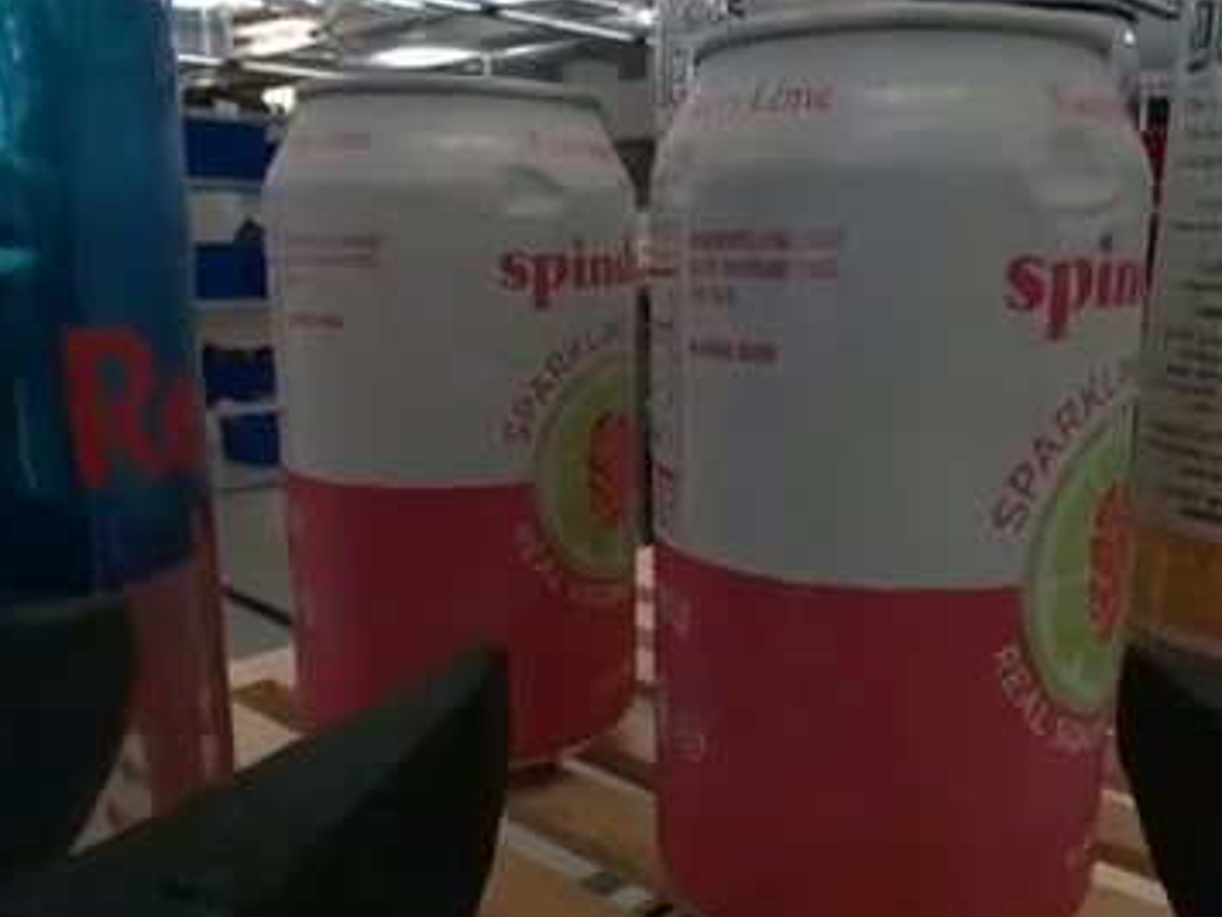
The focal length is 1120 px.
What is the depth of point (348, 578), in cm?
19.4
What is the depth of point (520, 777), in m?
0.205
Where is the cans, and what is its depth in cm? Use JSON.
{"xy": [883, 468], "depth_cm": 12.9}
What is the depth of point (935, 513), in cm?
13.0
